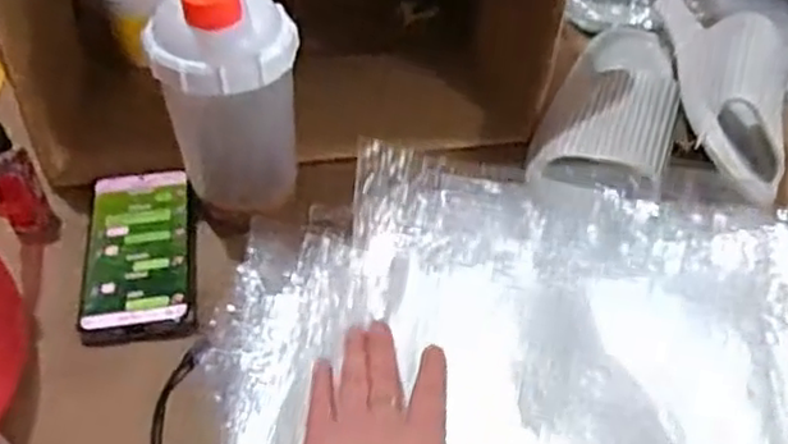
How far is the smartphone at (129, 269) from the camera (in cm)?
61.7
